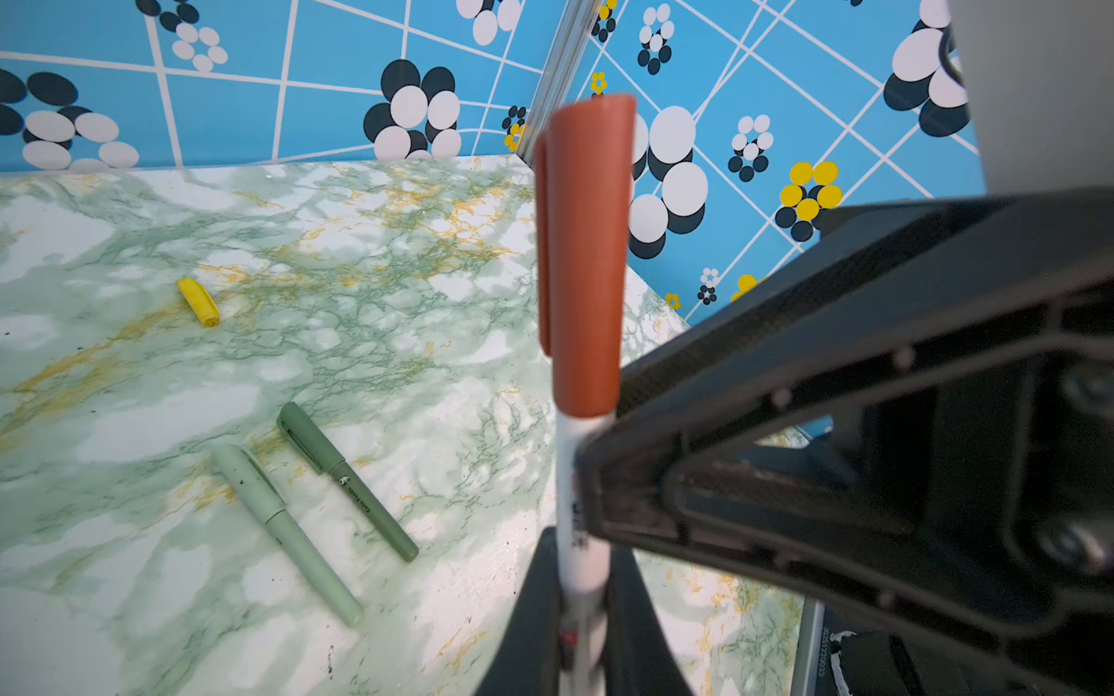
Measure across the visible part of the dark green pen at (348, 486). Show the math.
Physical span ~ 13.6 cm
Endpoints: (281, 408), (411, 560)
Span in pixels = sqrt((411 - 281)**2 + (560 - 408)**2) = 200 px
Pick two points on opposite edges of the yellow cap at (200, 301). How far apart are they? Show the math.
Physical span ~ 4.4 cm
Endpoints: (185, 278), (215, 325)
Span in pixels = sqrt((215 - 185)**2 + (325 - 278)**2) = 56 px
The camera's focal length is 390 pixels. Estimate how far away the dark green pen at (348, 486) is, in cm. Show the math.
Depth = focal length * physical span / span in pixels = 390 * 13.6 / 200 = 26.5 cm
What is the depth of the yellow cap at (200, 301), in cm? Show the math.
Depth = focal length * physical span / span in pixels = 390 * 4.4 / 56 = 30.6 cm
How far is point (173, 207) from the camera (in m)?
0.345
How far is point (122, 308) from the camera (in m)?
0.280
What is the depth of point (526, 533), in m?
0.312
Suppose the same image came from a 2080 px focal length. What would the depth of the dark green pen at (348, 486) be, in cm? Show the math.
Depth = focal length * physical span / span in pixels = 2080 * 13.6 / 200 = 141.4 cm
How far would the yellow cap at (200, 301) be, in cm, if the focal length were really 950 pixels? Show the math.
Depth = focal length * physical span / span in pixels = 950 * 4.4 / 56 = 74.6 cm
